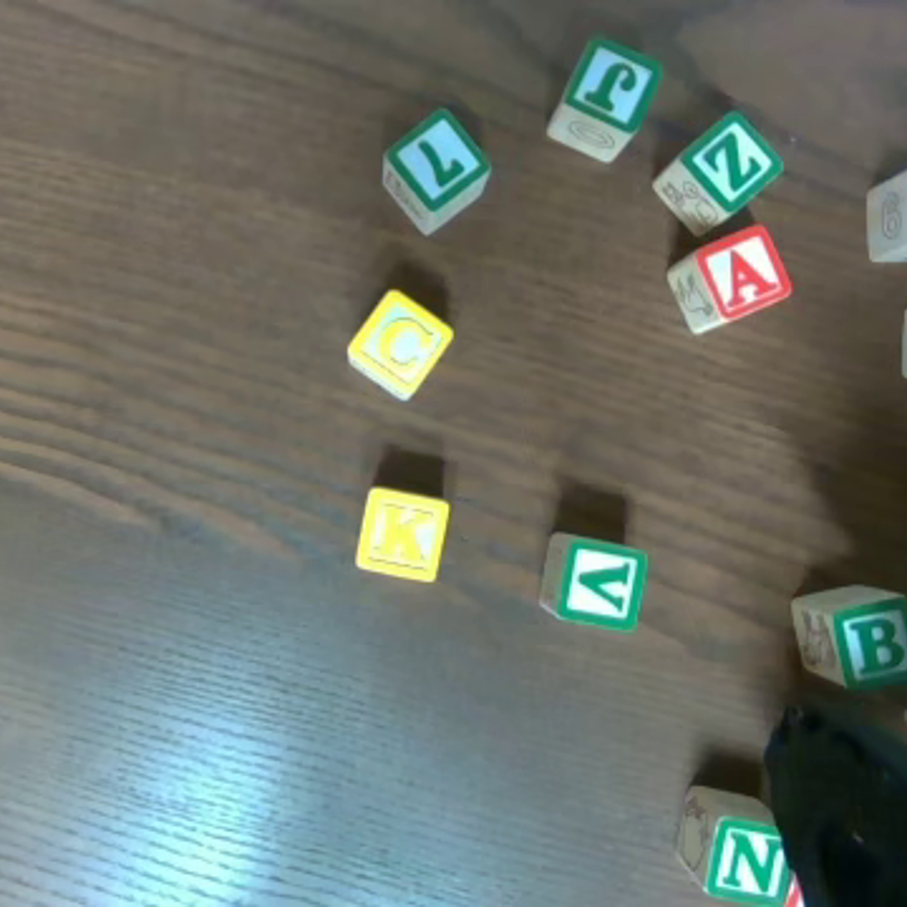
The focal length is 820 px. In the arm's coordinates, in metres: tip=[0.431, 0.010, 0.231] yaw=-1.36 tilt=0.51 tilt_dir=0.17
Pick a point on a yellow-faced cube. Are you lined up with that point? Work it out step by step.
Yellow-faced cube: pixel (406, 517)
Going straight down, the gripper lands at: (349, 568)
Offset right in the image ~ 0.021 m
Offset up in the image ~ 0.021 m
Image right, in the arm's axes = (cos(yaw), sin(yaw)) = (cos(-1.36), sin(-1.36)) = (0.209, -0.978)
Image up, in the arm's axes = (-sin(yaw), cos(yaw)) = (0.978, 0.209)
Move = offset right * image right + offset up * image up = 0.021 * (0.209, -0.978) + 0.021 * (0.978, 0.209) = (0.025, -0.016) m
Goal = tip + move = (0.431, 0.010) + (0.025, -0.016) = (0.456, -0.006) m
Distance to move = sqrt(0.025**2 + (-0.016)**2) = 0.030 m
Lined up (within 0.02 m)? 0.030 >= 0.02, so no
